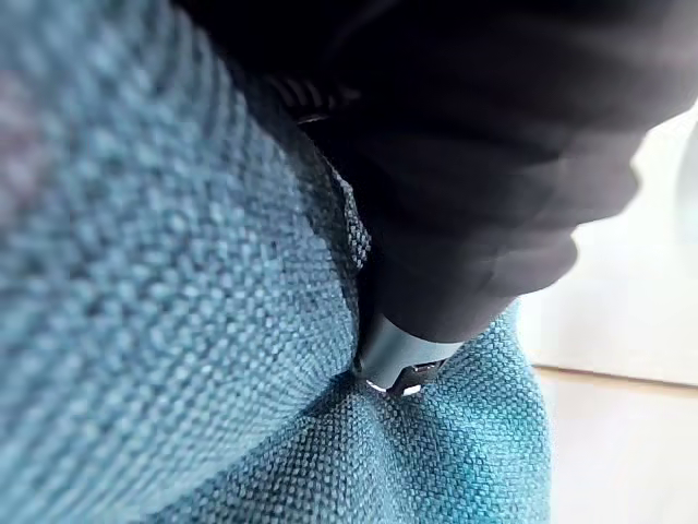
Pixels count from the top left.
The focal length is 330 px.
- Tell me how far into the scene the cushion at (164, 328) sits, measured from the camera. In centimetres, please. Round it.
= 5
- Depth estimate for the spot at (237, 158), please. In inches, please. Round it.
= 2
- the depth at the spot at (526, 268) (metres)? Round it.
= 0.06
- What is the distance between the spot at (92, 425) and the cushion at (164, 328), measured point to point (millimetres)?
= 15
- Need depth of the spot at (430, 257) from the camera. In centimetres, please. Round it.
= 6
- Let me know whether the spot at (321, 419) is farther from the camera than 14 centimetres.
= No
